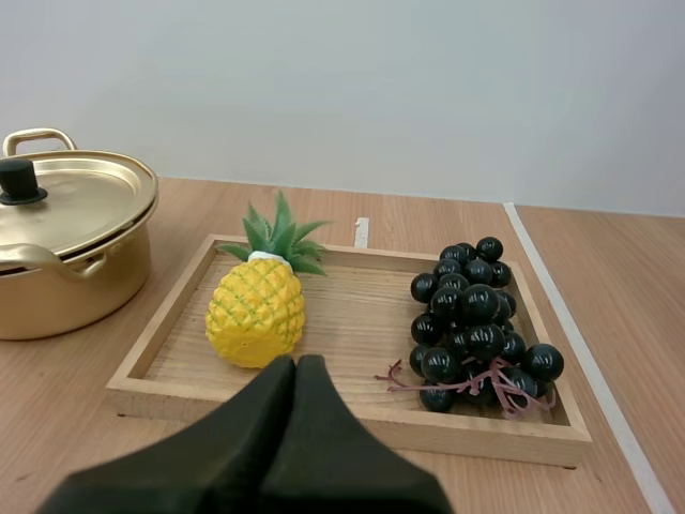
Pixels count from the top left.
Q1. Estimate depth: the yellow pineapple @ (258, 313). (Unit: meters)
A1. 0.229

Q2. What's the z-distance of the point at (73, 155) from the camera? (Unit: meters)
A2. 0.353

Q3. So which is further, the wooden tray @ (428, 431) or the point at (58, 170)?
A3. point at (58, 170)

